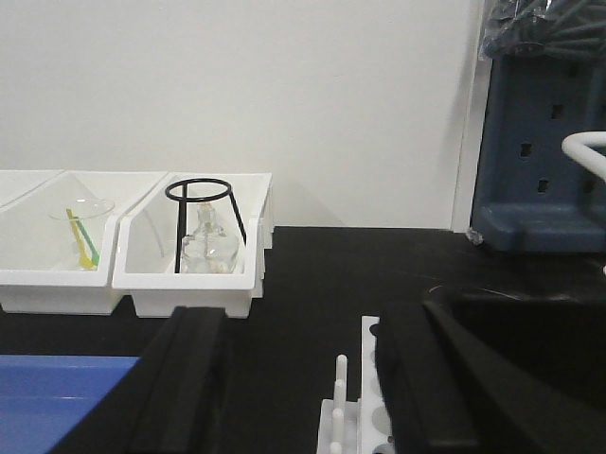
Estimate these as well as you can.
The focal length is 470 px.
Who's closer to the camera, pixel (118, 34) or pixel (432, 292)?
pixel (432, 292)

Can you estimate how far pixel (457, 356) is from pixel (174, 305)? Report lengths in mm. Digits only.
485

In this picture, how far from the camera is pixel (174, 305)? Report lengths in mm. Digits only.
534

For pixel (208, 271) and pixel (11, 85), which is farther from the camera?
pixel (11, 85)

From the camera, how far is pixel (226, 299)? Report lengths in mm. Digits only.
525

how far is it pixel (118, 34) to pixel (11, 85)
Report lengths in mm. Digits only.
193

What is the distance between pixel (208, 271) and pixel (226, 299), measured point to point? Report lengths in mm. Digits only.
79

